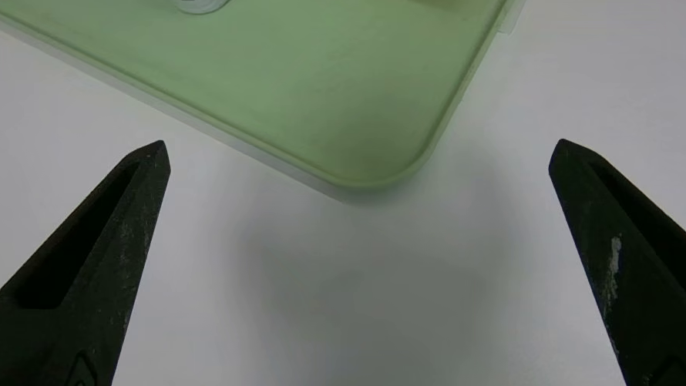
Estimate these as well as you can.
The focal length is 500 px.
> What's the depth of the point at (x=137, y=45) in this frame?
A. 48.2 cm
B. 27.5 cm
B.
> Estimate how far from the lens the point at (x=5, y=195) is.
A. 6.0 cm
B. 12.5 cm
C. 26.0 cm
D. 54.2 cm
C.
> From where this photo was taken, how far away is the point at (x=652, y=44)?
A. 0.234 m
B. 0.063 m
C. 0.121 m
A.
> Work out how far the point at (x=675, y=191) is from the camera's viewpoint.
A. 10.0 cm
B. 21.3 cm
B.
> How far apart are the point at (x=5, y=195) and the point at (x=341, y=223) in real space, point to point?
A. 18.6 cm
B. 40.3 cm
A.
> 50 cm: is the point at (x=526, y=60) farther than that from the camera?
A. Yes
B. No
B.
